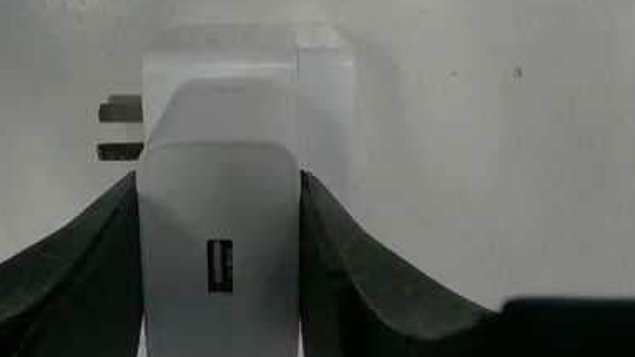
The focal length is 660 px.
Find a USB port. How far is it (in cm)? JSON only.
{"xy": [218, 264], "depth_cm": 13.2}
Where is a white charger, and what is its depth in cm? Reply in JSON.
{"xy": [215, 226], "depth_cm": 13.1}
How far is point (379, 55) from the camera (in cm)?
23.2
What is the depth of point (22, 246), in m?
0.253
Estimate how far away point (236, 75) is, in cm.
17.7
